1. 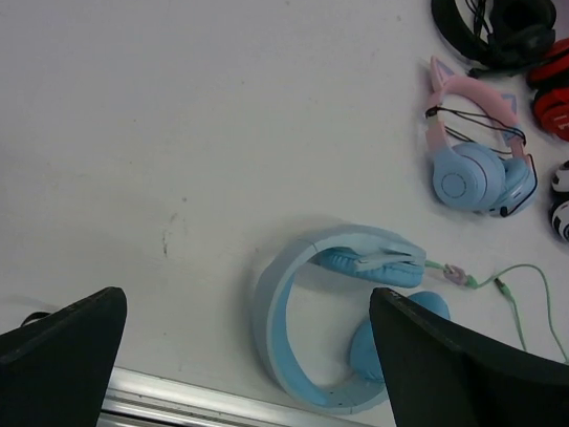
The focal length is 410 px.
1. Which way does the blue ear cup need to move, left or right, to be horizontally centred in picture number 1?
left
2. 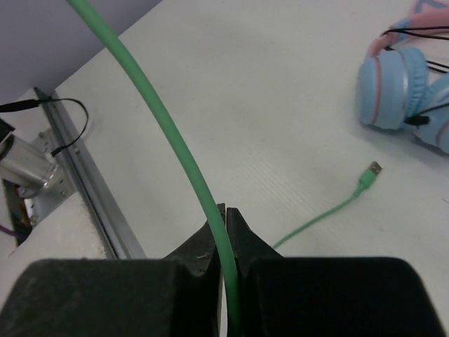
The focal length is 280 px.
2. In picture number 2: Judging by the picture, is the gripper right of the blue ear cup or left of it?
left
